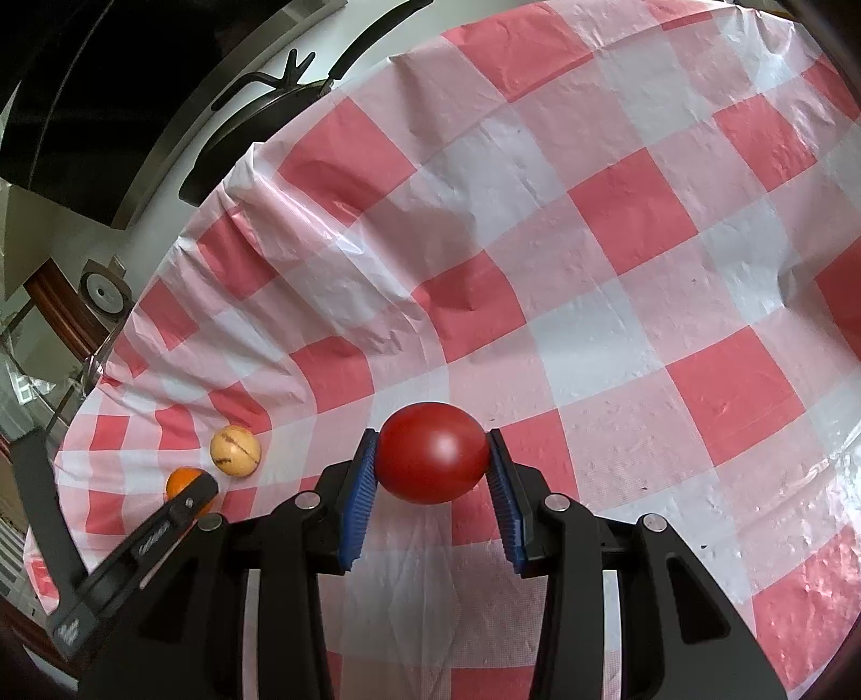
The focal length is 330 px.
Query: Could a parallel gripper set to 0.6 inches close around the big red tomato?
A: Yes B: No
Result: B
Query: At what distance from the camera does the big red tomato appear? Answer in inches.
Result: 4 inches.
